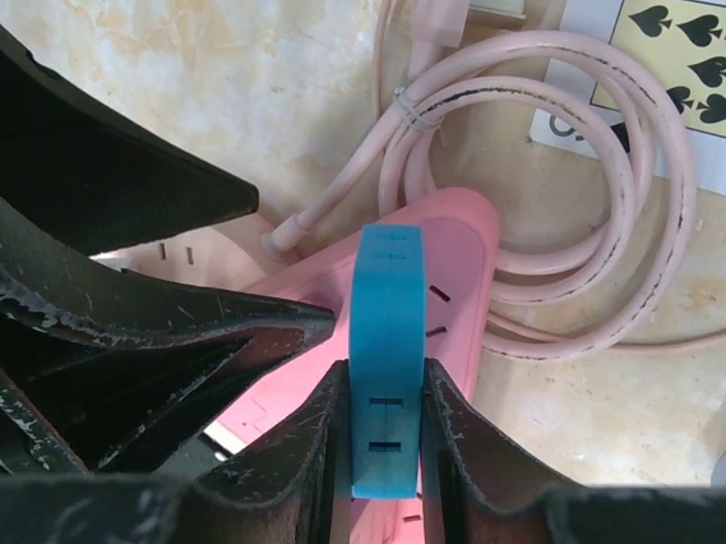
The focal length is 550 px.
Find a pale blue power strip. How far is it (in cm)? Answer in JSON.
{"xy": [387, 340], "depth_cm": 11.7}
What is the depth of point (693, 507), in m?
0.034
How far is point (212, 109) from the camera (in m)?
0.240
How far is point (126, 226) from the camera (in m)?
0.173
